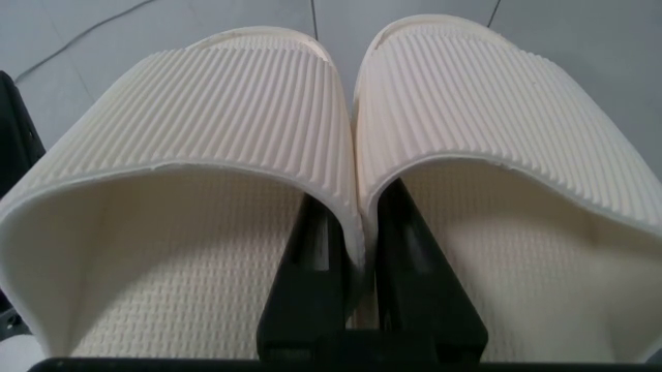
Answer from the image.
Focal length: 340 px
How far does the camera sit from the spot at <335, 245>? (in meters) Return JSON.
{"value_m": 0.084}

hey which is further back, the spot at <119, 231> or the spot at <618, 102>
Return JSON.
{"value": "spot at <618, 102>"}

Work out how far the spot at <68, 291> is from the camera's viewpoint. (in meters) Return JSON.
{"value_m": 0.110}

